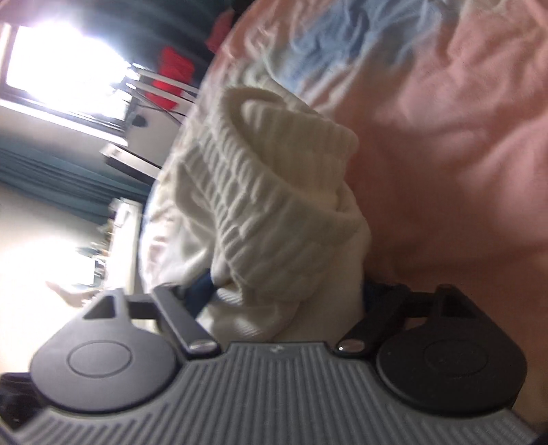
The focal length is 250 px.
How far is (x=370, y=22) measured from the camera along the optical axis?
21.9 centimetres

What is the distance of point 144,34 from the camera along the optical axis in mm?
1108

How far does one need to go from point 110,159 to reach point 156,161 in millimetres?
875

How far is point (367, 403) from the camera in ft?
0.125

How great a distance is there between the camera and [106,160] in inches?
38.09

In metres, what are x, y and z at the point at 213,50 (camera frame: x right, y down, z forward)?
(-0.363, -0.905, 1.178)

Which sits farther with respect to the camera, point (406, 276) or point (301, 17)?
point (301, 17)

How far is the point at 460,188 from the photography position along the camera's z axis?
11.9 centimetres

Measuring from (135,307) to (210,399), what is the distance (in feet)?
0.176

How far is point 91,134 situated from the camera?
1.500 metres

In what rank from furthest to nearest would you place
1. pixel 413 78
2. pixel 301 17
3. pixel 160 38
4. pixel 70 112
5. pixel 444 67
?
pixel 70 112, pixel 160 38, pixel 301 17, pixel 413 78, pixel 444 67

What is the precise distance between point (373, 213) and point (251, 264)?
10.2 cm

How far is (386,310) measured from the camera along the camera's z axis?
0.073 m

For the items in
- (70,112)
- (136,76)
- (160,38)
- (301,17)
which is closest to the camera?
(301,17)

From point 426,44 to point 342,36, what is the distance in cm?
13.3

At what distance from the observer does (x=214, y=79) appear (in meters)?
0.544

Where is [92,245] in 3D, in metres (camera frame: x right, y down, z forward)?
(-1.414, 0.249, 1.553)

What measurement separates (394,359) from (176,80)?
4.587 ft

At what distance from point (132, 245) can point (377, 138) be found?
1727 mm

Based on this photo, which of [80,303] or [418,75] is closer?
[418,75]

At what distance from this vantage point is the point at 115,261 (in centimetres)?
133.6

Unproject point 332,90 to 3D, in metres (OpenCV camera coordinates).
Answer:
(0.052, -0.119, 0.225)
